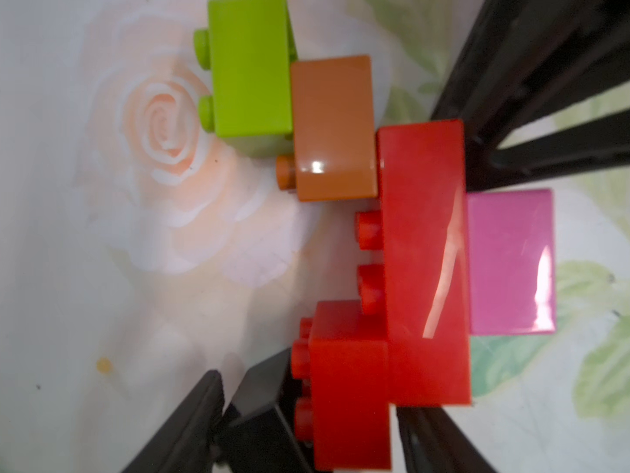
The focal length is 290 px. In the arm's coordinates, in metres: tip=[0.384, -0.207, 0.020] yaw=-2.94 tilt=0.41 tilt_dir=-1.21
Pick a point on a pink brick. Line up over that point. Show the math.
Pink brick: at (511, 260)
Going straight down, the gripper lands at: (311, 387)
Error right in the image ≈ 0.051 m
Error up in the image ≈ 0.044 m
Image right, in the arm's axes = (cos(yaw), sin(yaw)) = (cos(-2.94), sin(-2.94)) = (-0.980, -0.200)
Image up, in the arm's axes = (-sin(yaw), cos(yaw)) = (0.200, -0.980)
Move = error right · image right + error up · image up = 0.051 · (-0.980, -0.200) + 0.044 · (0.200, -0.980) = (-0.041, -0.053) m
Goal = tip + move = (0.384, -0.207) + (-0.041, -0.053) = (0.343, -0.260) m
Length of the move = √((-0.041)² + (-0.053)²) = 0.067 m
Lined up before moving (within 0.02 m)? 0.067 ≥ 0.02, so no
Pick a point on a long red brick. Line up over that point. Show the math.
Long red brick: at (425, 262)
Going straight down, the gripper lands at: (311, 387)
Error right in the image ≈ 0.030 m
Error up in the image ≈ 0.043 m
Image right, in the arm's axes = (cos(yaw), sin(yaw)) = (cos(-2.94), sin(-2.94)) = (-0.980, -0.200)
Image up, in the arm's axes = (-sin(yaw), cos(yaw)) = (0.200, -0.980)
Move = error right · image right + error up · image up = 0.030 · (-0.980, -0.200) + 0.043 · (0.200, -0.980) = (-0.021, -0.048) m
Goal = tip + move = (0.384, -0.207) + (-0.021, -0.048) = (0.363, -0.255) m
Length of the move = √((-0.021)² + (-0.048)²) = 0.052 m
Lined up before moving (within 0.02 m)? 0.052 ≥ 0.02, so no
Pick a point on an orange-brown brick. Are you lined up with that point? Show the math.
Orange-brown brick: at (331, 127)
Going straight down, the gripper lands at: (311, 387)
Error right in the image ≈ 0.007 m
Error up in the image ≈ 0.075 m
Image right, in the arm's axes = (cos(yaw), sin(yaw)) = (cos(-2.94), sin(-2.94)) = (-0.980, -0.200)
Image up, in the arm's axes = (-sin(yaw), cos(yaw)) = (0.200, -0.980)
Move = error right · image right + error up · image up = 0.007 · (-0.980, -0.200) + 0.075 · (0.200, -0.980) = (0.008, -0.075) m
Goal = tip + move = (0.384, -0.207) + (0.008, -0.075) = (0.392, -0.282) m
Length of the move = √(0.008² + (-0.075)²) = 0.075 m
Lined up (within 0.02 m)? 0.075 ≥ 0.02, so no
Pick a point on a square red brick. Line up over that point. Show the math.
Square red brick: at (348, 385)
Going straight down, the gripper lands at: (311, 387)
Error right in the image ≈ 0.011 m
Error up in the image ≈ 0.015 m
Image right, in the arm's axes = (cos(yaw), sin(yaw)) = (cos(-2.94), sin(-2.94)) = (-0.980, -0.200)
Image up, in the arm's axes = (-sin(yaw), cos(yaw)) = (0.200, -0.980)
Move = error right · image right + error up · image up = 0.011 · (-0.980, -0.200) + 0.015 · (0.200, -0.980) = (-0.008, -0.017) m
Goal = tip + move = (0.384, -0.207) + (-0.008, -0.017) = (0.376, -0.224) m
Length of the move = √((-0.008)² + (-0.017)²) = 0.019 m
Lined up before moving (within 0.02 m)? 0.019 < 0.02, so yes
